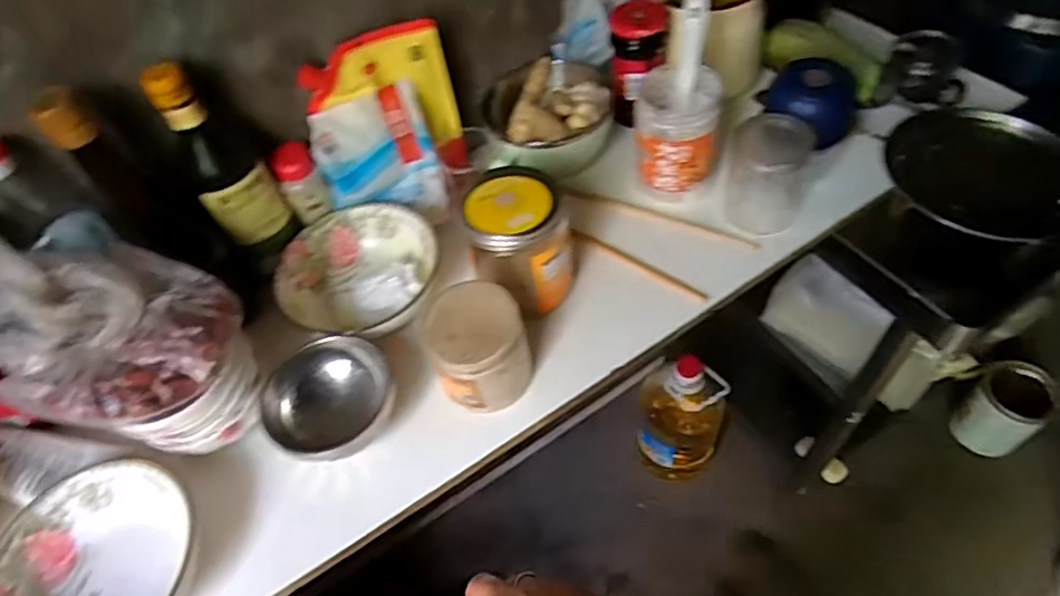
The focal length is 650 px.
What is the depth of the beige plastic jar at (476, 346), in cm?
57.2
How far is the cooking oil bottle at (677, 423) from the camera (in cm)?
122.8
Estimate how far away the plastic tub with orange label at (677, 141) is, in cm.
69.0
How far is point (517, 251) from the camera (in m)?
0.57
